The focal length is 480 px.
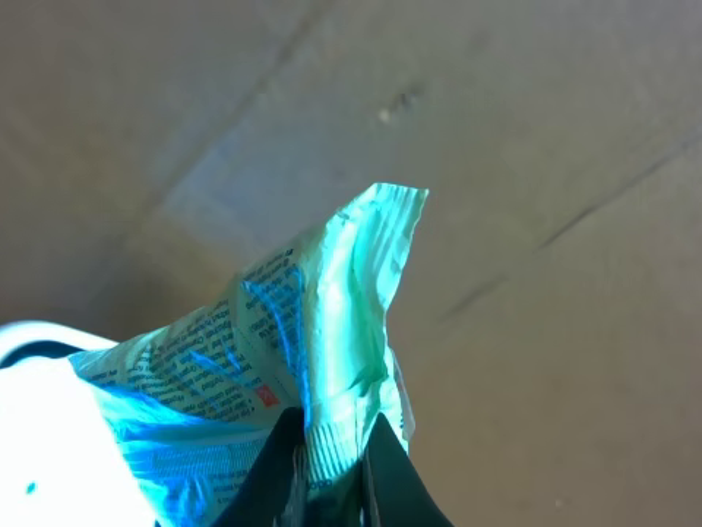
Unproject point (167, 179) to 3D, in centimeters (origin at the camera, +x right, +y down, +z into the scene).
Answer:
(-8.3, -3.8, 21.3)

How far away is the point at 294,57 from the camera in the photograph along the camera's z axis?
0.186m

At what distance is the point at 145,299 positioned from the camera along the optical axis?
0.248 m

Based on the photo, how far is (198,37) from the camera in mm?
181

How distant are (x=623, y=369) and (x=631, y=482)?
121mm

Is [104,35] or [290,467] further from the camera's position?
[104,35]

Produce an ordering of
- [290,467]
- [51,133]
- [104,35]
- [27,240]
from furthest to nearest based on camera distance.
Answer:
[27,240], [51,133], [104,35], [290,467]

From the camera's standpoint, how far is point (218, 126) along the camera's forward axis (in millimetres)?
200

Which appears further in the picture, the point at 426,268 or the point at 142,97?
the point at 426,268

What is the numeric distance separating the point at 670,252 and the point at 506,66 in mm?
130

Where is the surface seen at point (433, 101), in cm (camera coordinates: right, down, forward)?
(3.4, -6.7, 19.6)

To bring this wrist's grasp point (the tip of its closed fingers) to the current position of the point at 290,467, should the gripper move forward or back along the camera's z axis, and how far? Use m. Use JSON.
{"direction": "back", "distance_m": 0.026}

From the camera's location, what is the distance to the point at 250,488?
0.063m

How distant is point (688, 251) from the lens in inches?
9.30

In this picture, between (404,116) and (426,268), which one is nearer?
(404,116)

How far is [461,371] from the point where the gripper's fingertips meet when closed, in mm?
198

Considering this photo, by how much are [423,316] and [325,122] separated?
0.382 feet

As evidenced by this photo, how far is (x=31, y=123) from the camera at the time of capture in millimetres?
199

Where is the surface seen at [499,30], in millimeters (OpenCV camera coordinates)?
(57, -89, 181)

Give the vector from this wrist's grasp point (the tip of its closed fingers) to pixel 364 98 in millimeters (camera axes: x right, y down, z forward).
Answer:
(8, -102, 100)

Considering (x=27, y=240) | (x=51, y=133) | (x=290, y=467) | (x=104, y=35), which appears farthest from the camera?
(x=27, y=240)

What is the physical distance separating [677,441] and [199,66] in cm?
36.6

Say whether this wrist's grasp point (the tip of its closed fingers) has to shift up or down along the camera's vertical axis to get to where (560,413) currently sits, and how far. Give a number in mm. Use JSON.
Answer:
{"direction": "down", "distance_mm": 60}

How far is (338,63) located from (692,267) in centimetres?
20.3

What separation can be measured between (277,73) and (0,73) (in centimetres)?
11.3

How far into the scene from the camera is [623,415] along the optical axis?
0.303 meters

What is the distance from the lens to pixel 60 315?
254mm
